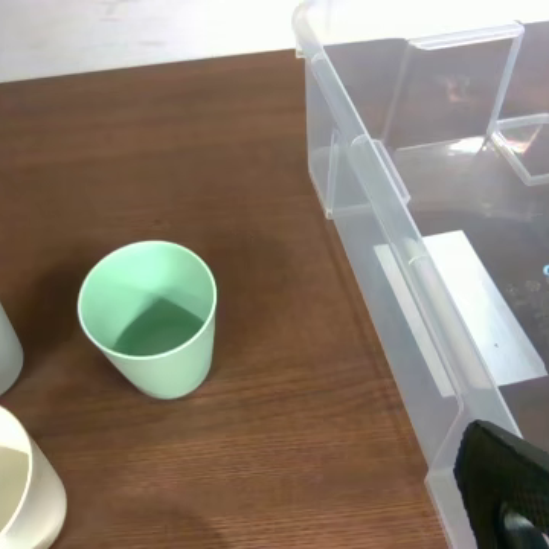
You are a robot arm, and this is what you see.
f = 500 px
the mint cup lateral offset from jaws: left 2.1 in
tool tip to the mint cup along axis: 8.6 in
